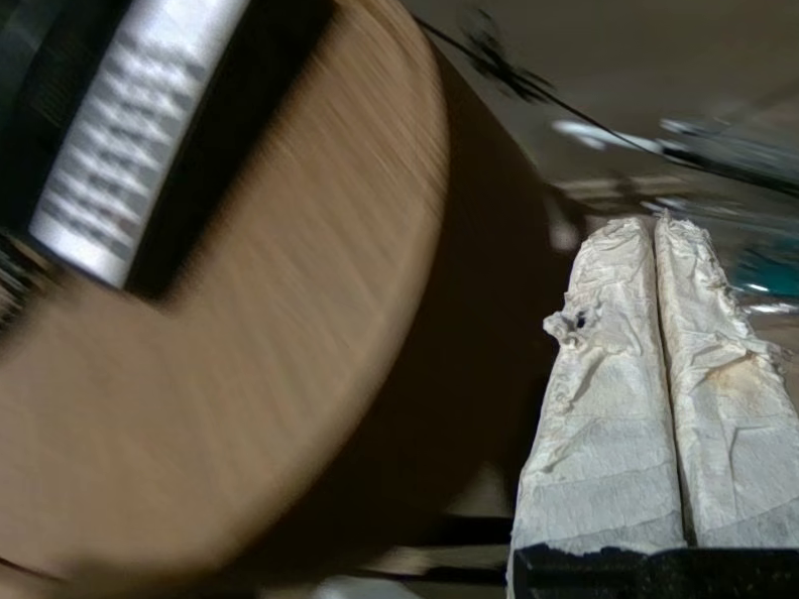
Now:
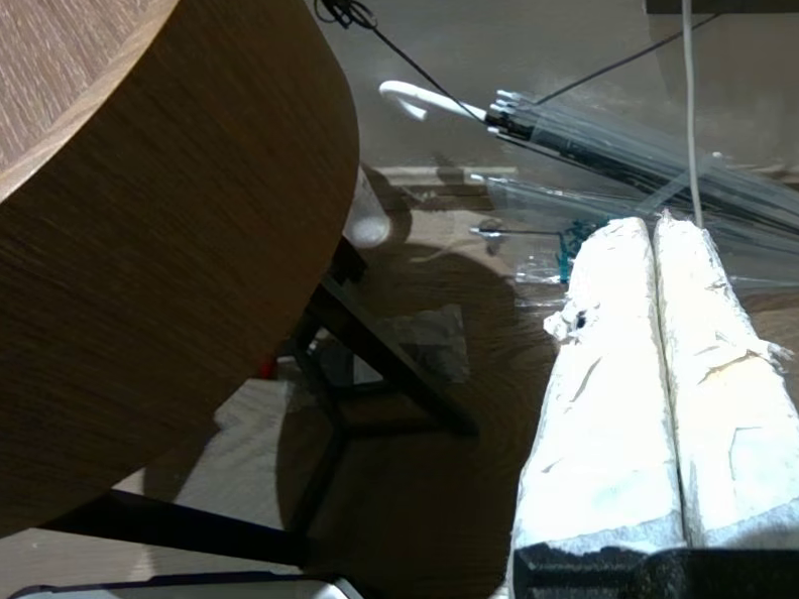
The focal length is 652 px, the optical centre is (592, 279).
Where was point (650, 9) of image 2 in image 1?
out of view
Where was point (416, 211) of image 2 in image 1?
[594, 217]
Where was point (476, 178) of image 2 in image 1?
[650, 187]
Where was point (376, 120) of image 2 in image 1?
[553, 149]
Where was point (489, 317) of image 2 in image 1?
hidden
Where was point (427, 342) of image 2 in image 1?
hidden
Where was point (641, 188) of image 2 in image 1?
out of view
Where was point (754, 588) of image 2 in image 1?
on the gripper
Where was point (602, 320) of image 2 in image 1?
on the gripper
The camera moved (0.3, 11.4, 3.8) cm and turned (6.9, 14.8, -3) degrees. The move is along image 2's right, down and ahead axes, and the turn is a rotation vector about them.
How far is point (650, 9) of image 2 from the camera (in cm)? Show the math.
Same point in image 1: out of view, so can't triangulate
Depth by eye ≈ 60.6 cm
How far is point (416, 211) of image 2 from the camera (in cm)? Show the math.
Same point in image 1: (594, 217)
Lens distortion: small
Corrected for the turn = (594, 217) rotated by (-6.9, -14.8, 3) degrees = (423, 291)
Shift in y = 291 - 211 = 80 px
Pixels from centre = 291 - 279 = 12 px
Depth = (focal length · move down - pixels from centre · move ahead) / shift = (652 · 11.4 - 12 · 3.8) / 80 = (7432.8 - 45.6) / 80 = 7387.2 / 80 = 92.3 cm
